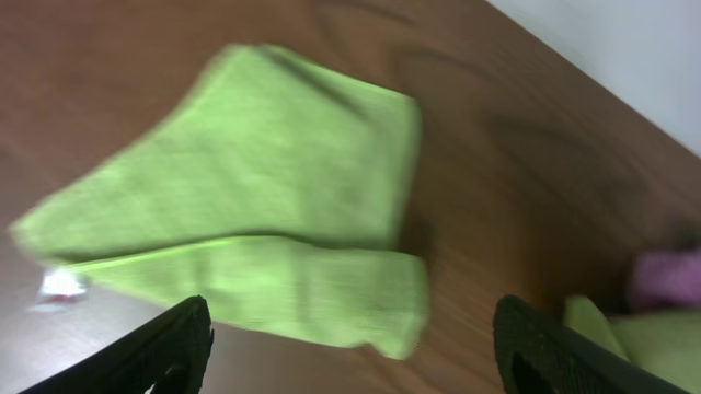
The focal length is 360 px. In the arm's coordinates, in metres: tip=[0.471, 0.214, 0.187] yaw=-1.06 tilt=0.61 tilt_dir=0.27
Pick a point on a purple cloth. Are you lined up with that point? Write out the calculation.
Purple cloth: pixel (665, 280)
Where the gripper would land if lowered vertically: (307, 277)
Offset right in the picture ≈ 0.296 m
Offset up in the picture ≈ -0.001 m
Picture right, in the arm's axes = (cos(yaw), sin(yaw)) = (cos(-1.06), sin(-1.06)) = (0.489, -0.872)
Picture up, in the arm's axes = (-sin(yaw), cos(yaw)) = (0.872, 0.489)
Move = offset right · picture right + offset up · picture up = 0.296 · (0.489, -0.872) + (-0.001) · (0.872, 0.489) = (0.144, -0.259) m
New position = tip + move = (0.471, 0.214) + (0.144, -0.259) = (0.615, -0.045) m
Length of the move = √(0.144² + (-0.259)²) = 0.296 m
Lined up (within 0.02 m)? 0.296 ≥ 0.02, so no
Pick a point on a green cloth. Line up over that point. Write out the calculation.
Green cloth: pixel (239, 212)
Where the gripper would land if lowered vertically: (307, 277)
Offset right in the picture ≈ -0.056 m
Offset up in the picture ≈ 0.051 m
Picture right, in the arm's axes = (cos(yaw), sin(yaw)) = (cos(-1.06), sin(-1.06)) = (0.489, -0.872)
Picture up, in the arm's axes = (-sin(yaw), cos(yaw)) = (0.872, 0.489)
Move = offset right · picture right + offset up · picture up = -0.056 · (0.489, -0.872) + 0.051 · (0.872, 0.489) = (0.017, 0.074) m
New position = tip + move = (0.471, 0.214) + (0.017, 0.074) = (0.488, 0.288) m
Length of the move = √(0.017² + 0.074²) = 0.076 m
Lined up to begin with (within 0.02 m)? 0.076 ≥ 0.02, so no
